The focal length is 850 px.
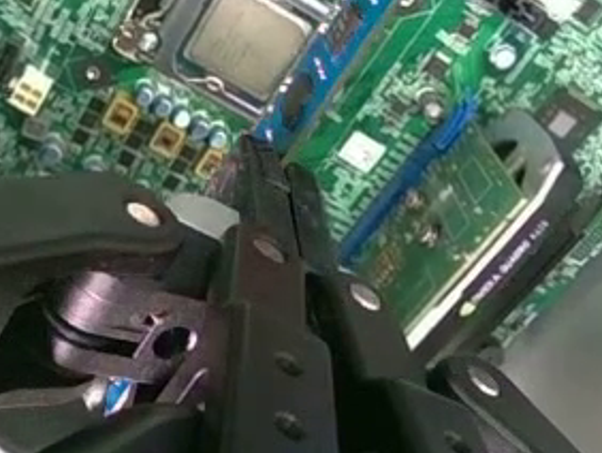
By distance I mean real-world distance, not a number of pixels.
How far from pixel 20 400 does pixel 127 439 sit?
0.026 meters

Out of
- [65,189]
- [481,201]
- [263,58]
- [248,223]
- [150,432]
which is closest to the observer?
[150,432]

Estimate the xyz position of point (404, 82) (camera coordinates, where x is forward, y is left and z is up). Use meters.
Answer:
(0.293, -0.034, 0.049)

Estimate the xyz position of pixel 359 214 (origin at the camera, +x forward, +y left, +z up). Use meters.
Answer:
(0.317, -0.021, 0.004)

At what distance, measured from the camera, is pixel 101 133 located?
0.294 meters

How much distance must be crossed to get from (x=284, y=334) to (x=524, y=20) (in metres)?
0.198

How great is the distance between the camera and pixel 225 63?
0.917 feet

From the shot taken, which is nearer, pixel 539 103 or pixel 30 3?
pixel 30 3

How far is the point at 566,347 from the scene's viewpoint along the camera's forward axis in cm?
32.6

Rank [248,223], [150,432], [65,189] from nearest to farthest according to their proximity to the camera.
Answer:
1. [150,432]
2. [65,189]
3. [248,223]

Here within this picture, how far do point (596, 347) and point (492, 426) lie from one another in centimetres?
21.0

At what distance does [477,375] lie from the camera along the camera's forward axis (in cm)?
13.0

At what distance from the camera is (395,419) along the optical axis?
0.101m

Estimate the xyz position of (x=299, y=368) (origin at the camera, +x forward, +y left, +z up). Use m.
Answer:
(0.098, 0.000, -0.016)

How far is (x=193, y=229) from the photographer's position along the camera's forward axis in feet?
0.434

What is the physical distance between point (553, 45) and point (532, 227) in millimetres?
79

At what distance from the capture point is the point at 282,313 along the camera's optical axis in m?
0.115

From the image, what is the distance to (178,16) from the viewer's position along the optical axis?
0.272 metres

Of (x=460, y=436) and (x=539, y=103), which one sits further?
(x=539, y=103)

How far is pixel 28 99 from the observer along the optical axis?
11.14 inches

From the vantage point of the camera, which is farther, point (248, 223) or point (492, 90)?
point (492, 90)

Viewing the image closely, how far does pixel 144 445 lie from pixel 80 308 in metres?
0.031

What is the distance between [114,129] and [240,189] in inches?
5.74
